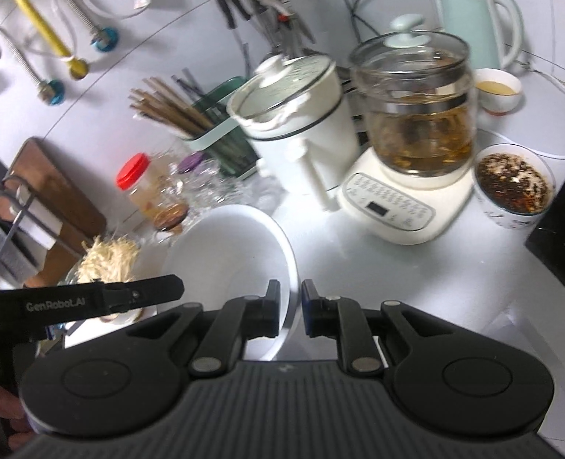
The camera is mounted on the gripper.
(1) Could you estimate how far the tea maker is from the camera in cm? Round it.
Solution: 27 cm
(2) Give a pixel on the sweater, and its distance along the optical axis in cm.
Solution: I can't see the sweater here.
